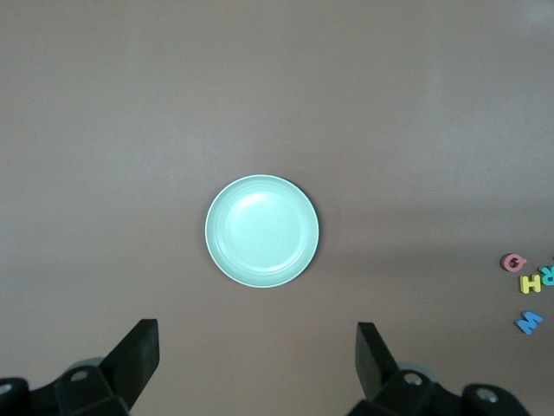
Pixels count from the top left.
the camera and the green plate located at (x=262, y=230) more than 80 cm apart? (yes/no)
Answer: no
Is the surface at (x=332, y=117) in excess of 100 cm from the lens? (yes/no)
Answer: no
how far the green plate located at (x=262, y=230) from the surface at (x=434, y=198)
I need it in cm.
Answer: 31.2
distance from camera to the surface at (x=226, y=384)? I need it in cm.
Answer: 64.1
